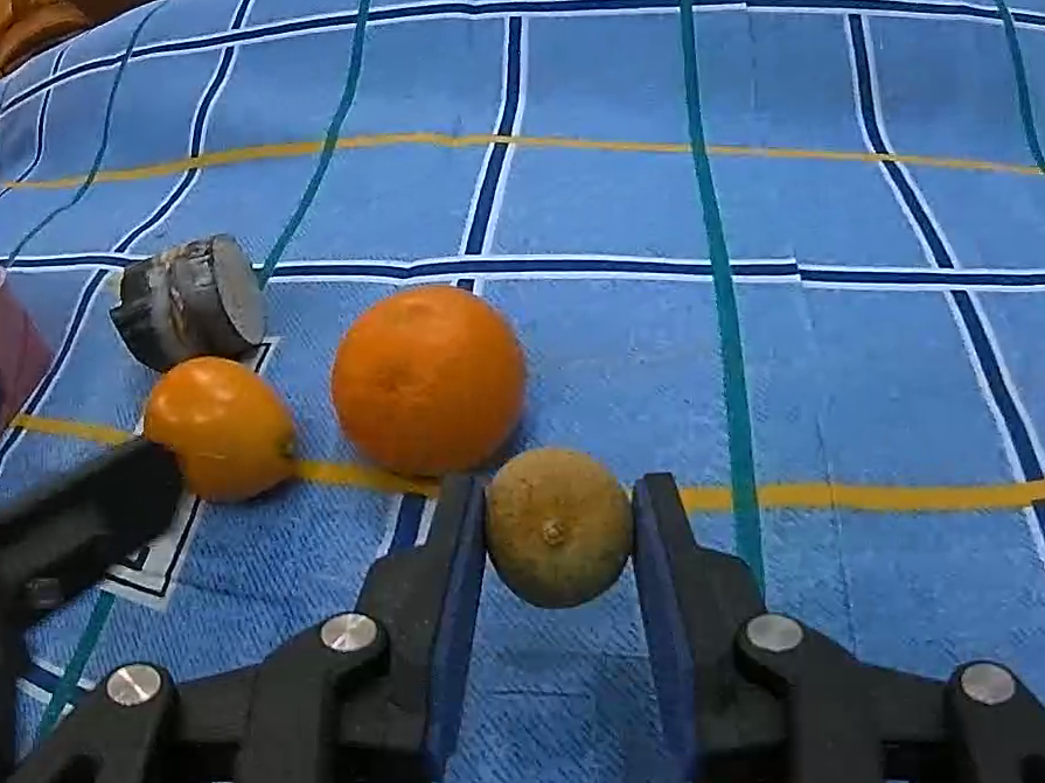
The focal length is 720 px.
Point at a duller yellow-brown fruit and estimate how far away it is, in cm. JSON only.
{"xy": [559, 526], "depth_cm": 10.9}
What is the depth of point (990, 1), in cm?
26.5
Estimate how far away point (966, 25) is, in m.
0.265
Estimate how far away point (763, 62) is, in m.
0.285
